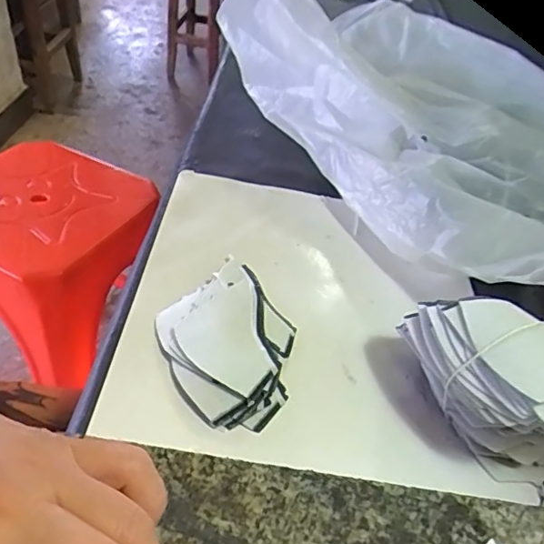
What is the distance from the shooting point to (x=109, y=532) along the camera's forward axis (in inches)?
6.92

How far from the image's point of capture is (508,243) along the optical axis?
1.220 ft

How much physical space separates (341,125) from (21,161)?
657 mm

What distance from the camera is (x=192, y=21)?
2.528 metres

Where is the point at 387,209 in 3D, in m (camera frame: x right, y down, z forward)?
(0.093, -0.050, 0.431)

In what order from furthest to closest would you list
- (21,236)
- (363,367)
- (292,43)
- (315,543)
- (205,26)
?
1. (205,26)
2. (21,236)
3. (292,43)
4. (363,367)
5. (315,543)

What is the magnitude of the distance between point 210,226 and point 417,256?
0.559 ft

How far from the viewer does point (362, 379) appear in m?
0.355

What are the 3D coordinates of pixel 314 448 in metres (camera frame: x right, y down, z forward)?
(0.025, 0.105, 0.315)

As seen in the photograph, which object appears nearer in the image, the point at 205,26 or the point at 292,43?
the point at 292,43

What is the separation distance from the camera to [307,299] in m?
0.396

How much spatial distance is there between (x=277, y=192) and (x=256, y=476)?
29.9 centimetres

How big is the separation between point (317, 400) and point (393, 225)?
0.164 meters

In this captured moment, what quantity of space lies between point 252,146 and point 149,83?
2.061 meters

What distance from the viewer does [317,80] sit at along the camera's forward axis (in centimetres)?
55.2

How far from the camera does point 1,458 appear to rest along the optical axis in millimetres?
186

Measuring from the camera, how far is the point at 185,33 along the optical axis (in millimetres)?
2556

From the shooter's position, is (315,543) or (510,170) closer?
(315,543)

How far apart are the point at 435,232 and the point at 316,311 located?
10.5 cm

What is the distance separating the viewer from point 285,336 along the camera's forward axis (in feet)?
1.196

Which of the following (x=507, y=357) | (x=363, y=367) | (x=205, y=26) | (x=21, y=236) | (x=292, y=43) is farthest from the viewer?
(x=205, y=26)

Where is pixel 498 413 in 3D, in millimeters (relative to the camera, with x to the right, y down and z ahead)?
(118, 73, 275)

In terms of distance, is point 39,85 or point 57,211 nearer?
point 57,211
